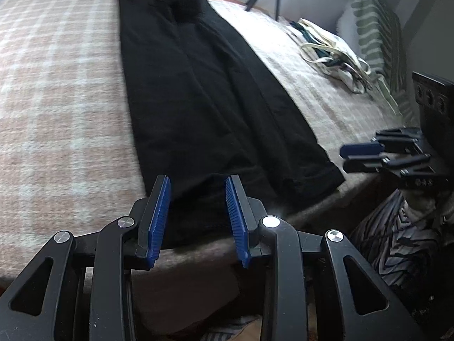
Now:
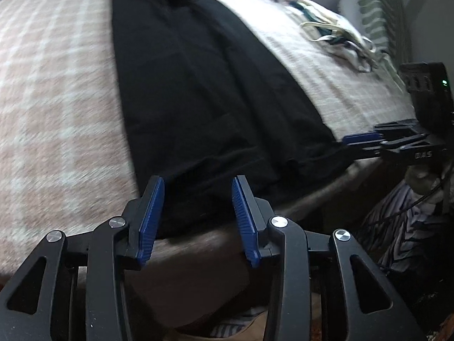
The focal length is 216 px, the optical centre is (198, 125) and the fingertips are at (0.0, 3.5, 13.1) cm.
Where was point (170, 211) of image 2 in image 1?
[177, 223]
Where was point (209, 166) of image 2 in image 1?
[214, 182]
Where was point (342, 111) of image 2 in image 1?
[336, 132]
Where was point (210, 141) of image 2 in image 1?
[214, 159]
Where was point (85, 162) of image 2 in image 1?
[96, 173]
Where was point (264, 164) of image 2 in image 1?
[263, 182]
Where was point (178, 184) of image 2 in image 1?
[185, 198]
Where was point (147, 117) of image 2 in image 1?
[156, 133]
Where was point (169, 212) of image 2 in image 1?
[176, 224]
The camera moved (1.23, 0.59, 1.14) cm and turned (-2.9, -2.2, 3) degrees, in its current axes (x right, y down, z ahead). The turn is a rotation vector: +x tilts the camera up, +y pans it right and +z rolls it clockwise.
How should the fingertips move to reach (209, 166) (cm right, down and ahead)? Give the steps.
Same point in image 1: (214, 182)
Lens distortion: small
With the camera's turn undone = (214, 182) rotated by (2.9, 2.2, -3) degrees = (225, 170)
Shift in x = 225 - 209 = 16 px
Pixels from centre = 225 - 198 = 27 px
Depth = (focal length × move right - pixels from centre × move ahead) / shift = (216 × 1.23 - 27 × 1.14) / 16 = (265.68 - 30.78) / 16 = 234.9 / 16 = 14.7 cm
Right of the camera = (x - centre x) × depth / focal length = (209 - 198) × 14.7 / 216 = 0.7 cm
Down from the camera = (y - centre y) × depth / focal length = (166 - 125) × 14.7 / 216 = 2.8 cm
From the fingertips = (right, down, depth) - fingertips = (0.7, 2.8, 14.7) - (0.0, 3.5, 13.1) = (0.7, -0.7, 1.6) cm
Between the fingers? no
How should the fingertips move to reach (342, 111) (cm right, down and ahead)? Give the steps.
Same point in image 1: (336, 132)
Lens distortion: too large to triangulate
Depth by eye ≈ 25.8 cm
Right of the camera ≈ 20.5 cm
Down from the camera ≈ -2.0 cm
From the fingertips = (right, down, depth) - fingertips = (20.5, -2.0, 25.8) - (0.0, 3.5, 13.1) = (20.5, -5.5, 12.7) cm
Between the fingers? no
